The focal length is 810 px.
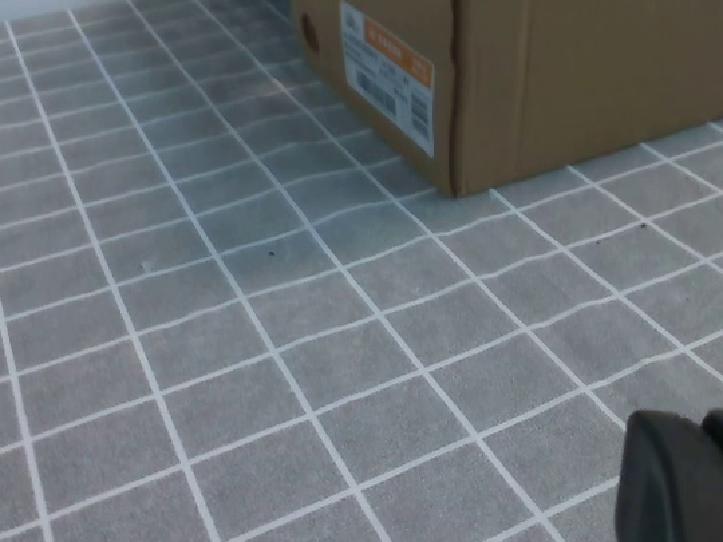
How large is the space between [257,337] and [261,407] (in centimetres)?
4.3

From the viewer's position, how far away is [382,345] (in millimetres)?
350

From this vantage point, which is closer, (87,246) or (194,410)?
(194,410)

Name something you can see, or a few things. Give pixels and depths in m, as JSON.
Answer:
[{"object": "white-and-orange end label", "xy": [384, 76], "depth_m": 0.459}, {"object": "shoe box", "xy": [516, 62], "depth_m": 0.395}]

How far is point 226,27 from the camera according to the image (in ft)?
2.171

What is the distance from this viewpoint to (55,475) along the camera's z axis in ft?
1.000

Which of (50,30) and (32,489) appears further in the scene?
(50,30)

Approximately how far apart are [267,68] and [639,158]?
273 millimetres

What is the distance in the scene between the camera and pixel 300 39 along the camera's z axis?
57.7 cm

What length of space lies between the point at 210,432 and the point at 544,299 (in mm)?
159

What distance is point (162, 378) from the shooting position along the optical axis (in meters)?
0.343

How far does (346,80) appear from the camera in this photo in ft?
1.706

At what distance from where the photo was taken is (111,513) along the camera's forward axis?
0.950ft

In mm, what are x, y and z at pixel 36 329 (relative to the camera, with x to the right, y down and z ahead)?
(-148, 27, 375)

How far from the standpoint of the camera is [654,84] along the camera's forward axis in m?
0.445

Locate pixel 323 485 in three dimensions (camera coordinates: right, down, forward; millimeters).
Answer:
(-14, 78, 292)

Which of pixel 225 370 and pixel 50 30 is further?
pixel 50 30

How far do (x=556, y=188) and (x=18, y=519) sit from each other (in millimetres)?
304
